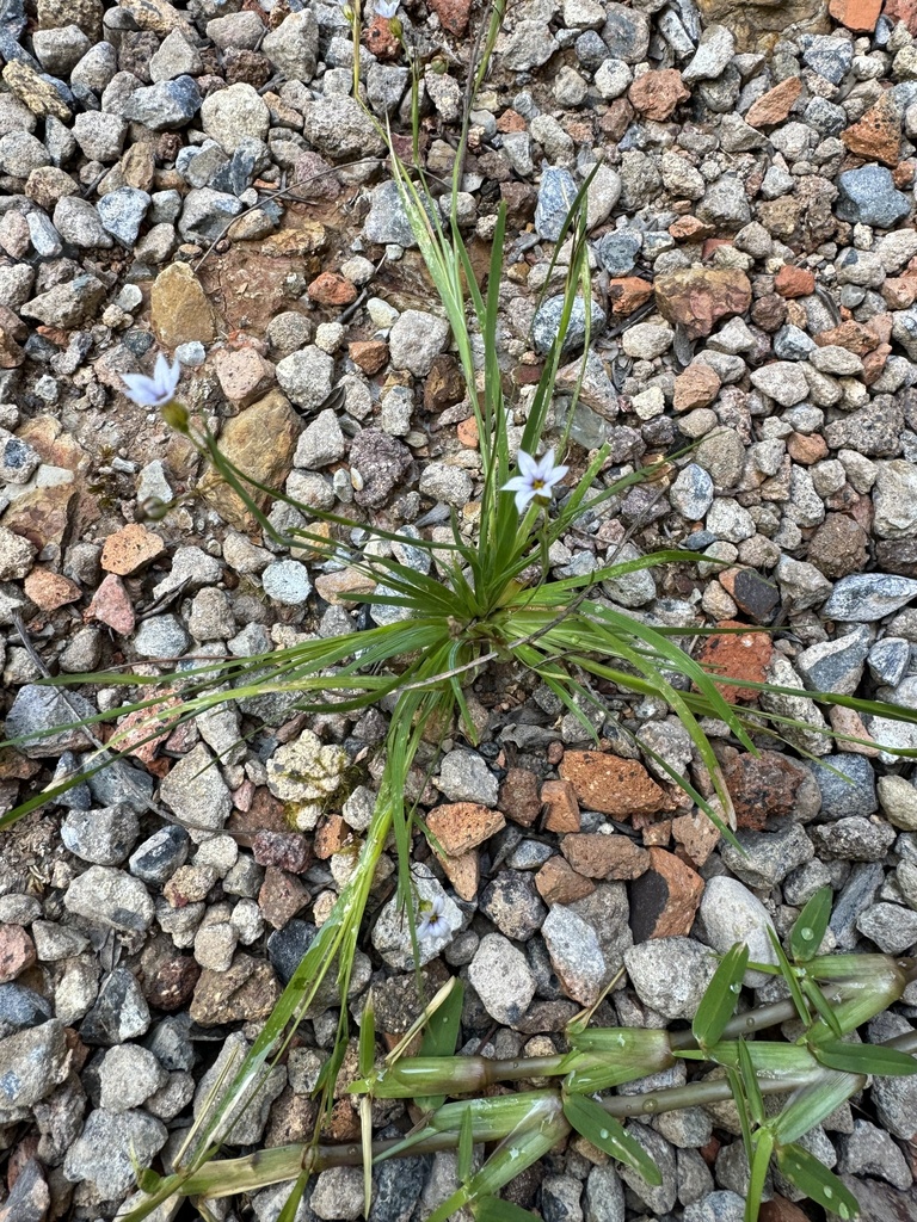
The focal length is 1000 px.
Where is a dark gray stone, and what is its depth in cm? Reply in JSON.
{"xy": [848, 788], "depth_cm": 23.4}
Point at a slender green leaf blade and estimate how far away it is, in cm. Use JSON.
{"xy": [720, 997], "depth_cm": 20.3}
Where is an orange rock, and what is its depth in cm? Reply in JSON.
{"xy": [611, 784], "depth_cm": 23.0}
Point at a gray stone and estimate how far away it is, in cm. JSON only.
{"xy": [737, 923], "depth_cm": 22.4}
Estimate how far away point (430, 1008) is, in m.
0.21
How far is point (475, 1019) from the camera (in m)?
0.22
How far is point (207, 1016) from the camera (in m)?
0.22
